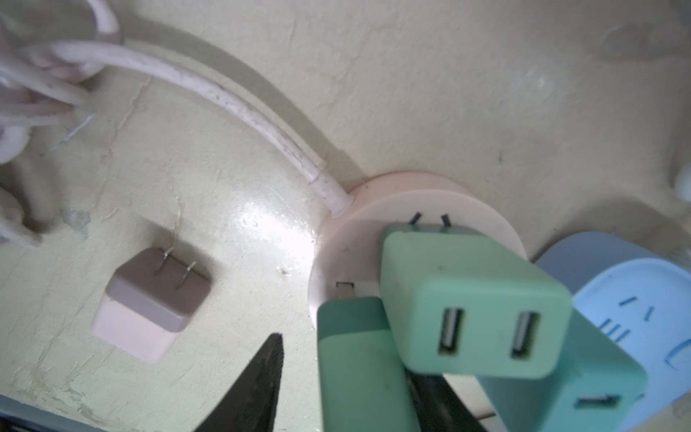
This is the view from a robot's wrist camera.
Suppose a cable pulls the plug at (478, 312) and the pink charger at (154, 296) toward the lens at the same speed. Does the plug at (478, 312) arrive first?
yes
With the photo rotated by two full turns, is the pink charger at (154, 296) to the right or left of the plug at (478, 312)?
left
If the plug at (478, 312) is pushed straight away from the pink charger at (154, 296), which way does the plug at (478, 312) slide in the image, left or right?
right
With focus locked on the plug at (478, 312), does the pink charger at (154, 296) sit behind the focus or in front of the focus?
behind the focus
